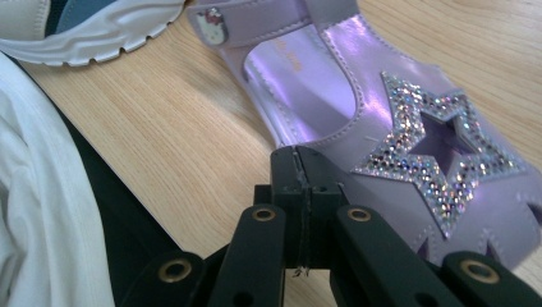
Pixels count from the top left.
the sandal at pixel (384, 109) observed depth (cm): 11.1
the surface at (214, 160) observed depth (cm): 14.2
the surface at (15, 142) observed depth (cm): 22.6
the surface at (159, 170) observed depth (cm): 14.4
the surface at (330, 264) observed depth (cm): 7.6
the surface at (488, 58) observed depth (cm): 14.4
